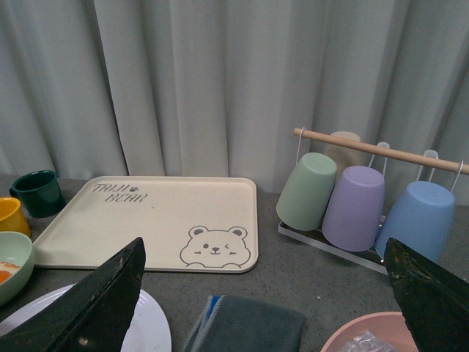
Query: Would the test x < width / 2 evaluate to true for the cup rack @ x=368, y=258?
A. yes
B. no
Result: B
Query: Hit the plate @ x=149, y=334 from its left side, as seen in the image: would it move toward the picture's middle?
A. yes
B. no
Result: A
